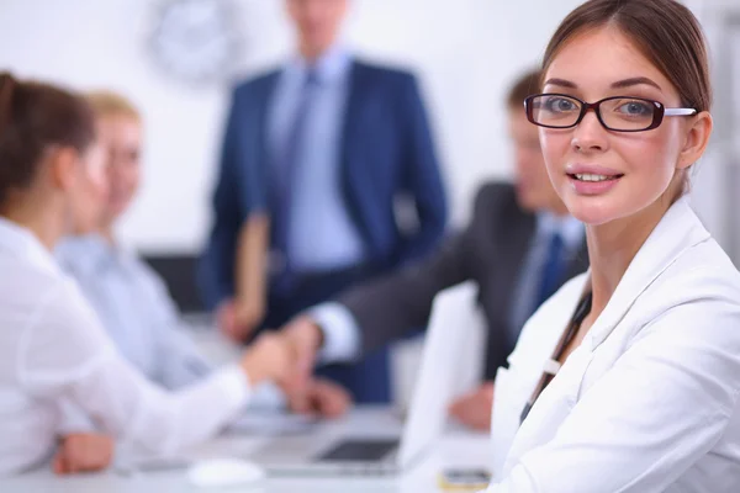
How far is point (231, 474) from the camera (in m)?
2.583
